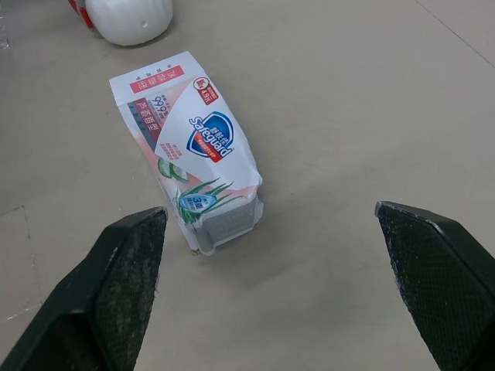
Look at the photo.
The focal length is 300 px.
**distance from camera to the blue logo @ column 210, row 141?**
Roughly 16.6 cm.

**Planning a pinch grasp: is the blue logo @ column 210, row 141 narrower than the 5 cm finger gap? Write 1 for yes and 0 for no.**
1

